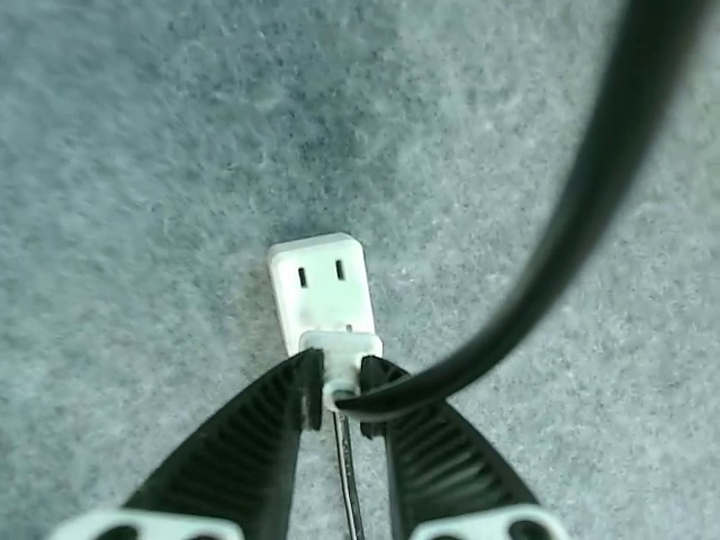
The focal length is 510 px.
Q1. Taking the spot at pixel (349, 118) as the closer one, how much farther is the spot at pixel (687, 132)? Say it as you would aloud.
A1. Five centimetres.

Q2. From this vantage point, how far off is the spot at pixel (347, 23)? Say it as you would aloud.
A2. Seventeen centimetres.

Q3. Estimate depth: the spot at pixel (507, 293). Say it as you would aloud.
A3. Twenty centimetres.

